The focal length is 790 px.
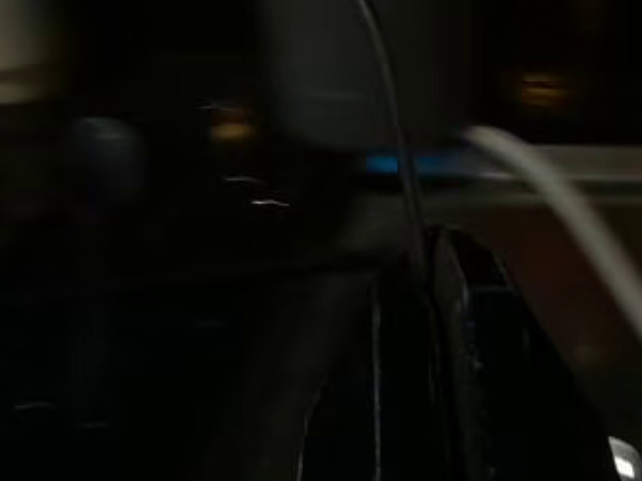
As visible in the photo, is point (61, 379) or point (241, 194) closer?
point (61, 379)

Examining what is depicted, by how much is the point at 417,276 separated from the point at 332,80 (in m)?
0.28

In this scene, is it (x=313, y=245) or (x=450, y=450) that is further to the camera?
(x=313, y=245)

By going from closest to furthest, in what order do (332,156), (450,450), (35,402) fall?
(450,450), (35,402), (332,156)

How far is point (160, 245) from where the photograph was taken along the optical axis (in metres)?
0.32

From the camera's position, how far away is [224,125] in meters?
0.42

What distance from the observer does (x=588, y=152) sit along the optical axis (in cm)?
38.2

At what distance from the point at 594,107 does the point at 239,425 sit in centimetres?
25.2

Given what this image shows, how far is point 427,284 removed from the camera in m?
0.10

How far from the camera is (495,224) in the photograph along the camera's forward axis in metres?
0.39

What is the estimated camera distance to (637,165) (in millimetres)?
374

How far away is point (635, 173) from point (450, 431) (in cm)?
33.2

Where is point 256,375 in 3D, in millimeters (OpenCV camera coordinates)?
(-21, 44, 271)

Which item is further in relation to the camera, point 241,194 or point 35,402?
point 241,194

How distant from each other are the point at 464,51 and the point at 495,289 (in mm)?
295

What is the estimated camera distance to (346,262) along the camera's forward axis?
328 mm

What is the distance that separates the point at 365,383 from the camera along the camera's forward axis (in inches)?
3.11

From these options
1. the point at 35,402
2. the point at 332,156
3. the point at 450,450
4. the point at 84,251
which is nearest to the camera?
the point at 450,450

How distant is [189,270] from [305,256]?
47mm

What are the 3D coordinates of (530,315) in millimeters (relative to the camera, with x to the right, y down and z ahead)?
(23, 8, 86)

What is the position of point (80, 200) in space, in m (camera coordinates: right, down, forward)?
(-0.108, -0.019, 0.359)

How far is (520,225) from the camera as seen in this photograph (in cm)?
38.4
